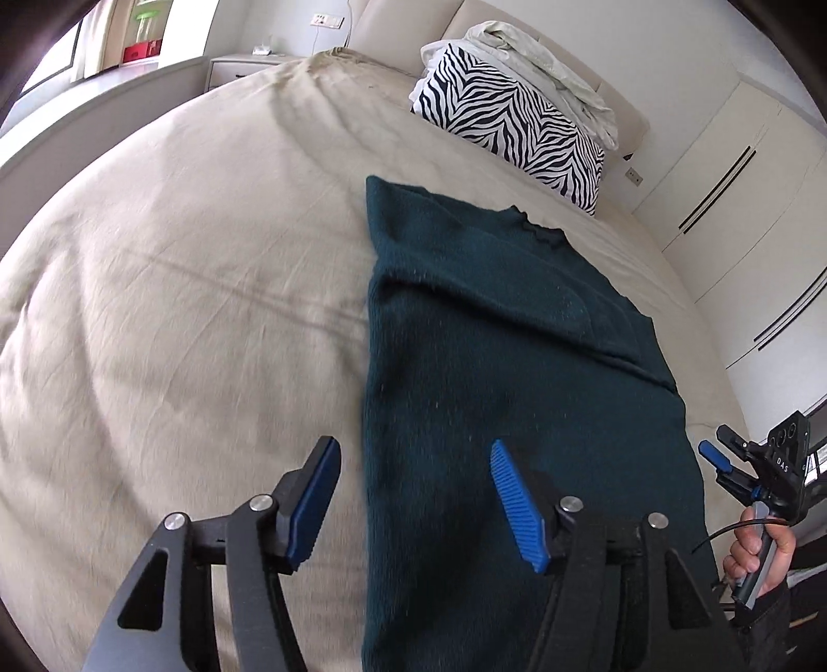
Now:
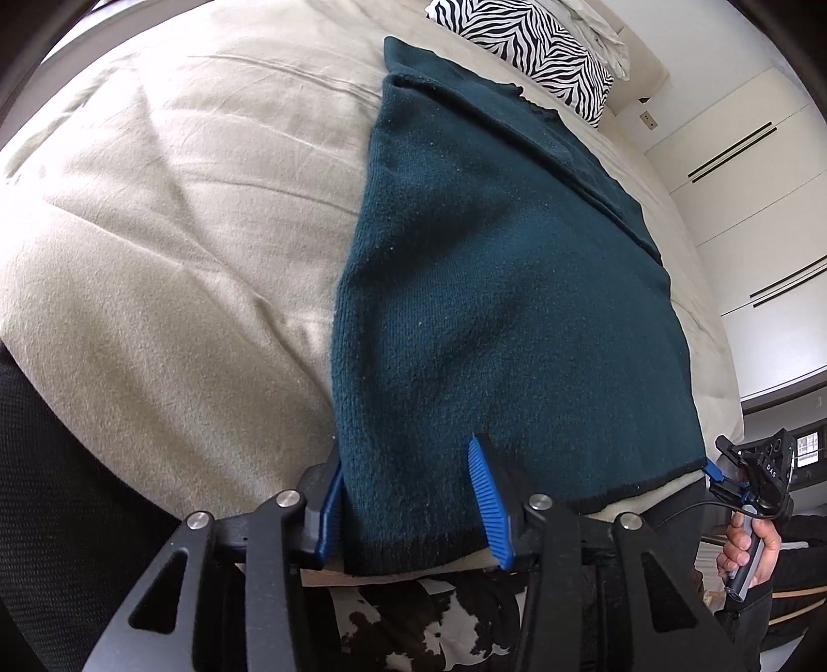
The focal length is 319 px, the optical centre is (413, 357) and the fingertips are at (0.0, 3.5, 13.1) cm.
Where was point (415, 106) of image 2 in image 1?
[412, 339]
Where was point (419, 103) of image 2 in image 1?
[417, 328]
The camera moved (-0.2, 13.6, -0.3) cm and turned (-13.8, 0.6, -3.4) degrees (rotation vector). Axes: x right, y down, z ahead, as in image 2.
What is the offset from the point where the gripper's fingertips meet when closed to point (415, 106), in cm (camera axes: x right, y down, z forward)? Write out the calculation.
Same point in image 1: (412, 339)
Lens distortion: too large to triangulate
Depth: about 19.2 cm
Right of the camera: about 0.2 cm
Down from the camera: about -19.7 cm
Offset = (right, down, depth) - fingertips = (0.2, -19.7, 19.2) - (0.0, 3.5, 13.1) = (0.2, -23.2, 6.1) cm
Is that point where the fingertips would close? no
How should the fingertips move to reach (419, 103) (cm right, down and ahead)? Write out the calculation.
Same point in image 1: (417, 328)
Lens distortion: too large to triangulate
Depth: about 19.6 cm
Right of the camera: about 0.5 cm
Down from the camera: about -20.5 cm
Offset = (right, down, depth) - fingertips = (0.5, -20.5, 19.6) - (0.0, 3.5, 13.1) = (0.5, -24.0, 6.5) cm
Is that point where the fingertips would close? no
